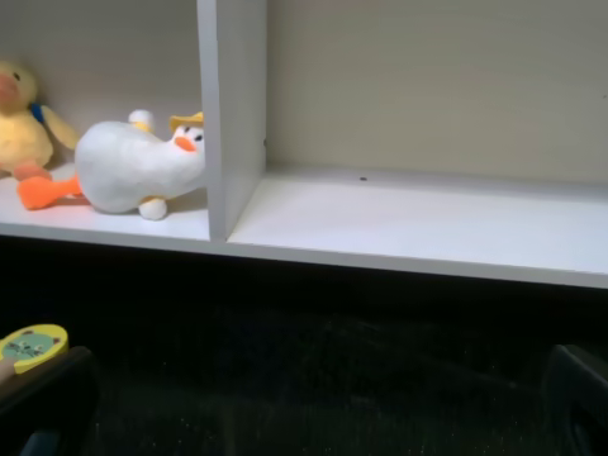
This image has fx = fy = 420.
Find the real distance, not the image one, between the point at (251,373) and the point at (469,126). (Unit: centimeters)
The distance is about 35.0 cm.

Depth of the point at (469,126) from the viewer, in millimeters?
I'd estimate 465 mm.

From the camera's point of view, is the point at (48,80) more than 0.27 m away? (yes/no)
yes

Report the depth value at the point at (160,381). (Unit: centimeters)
30.5 cm from the camera.

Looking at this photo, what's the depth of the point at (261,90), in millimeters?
Estimated at 417 mm.

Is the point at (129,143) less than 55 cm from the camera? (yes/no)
yes

